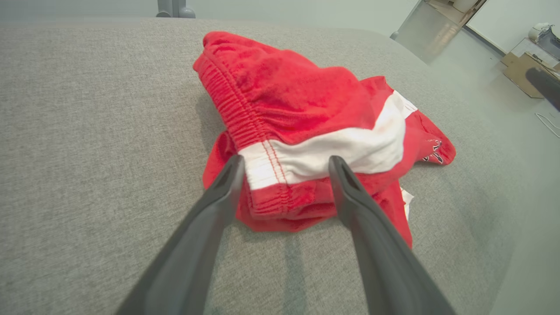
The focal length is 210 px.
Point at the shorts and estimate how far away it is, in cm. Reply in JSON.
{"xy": [284, 174], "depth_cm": 10.7}
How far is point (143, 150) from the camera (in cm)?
14.9
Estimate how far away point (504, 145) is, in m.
0.367
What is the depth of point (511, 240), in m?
0.250
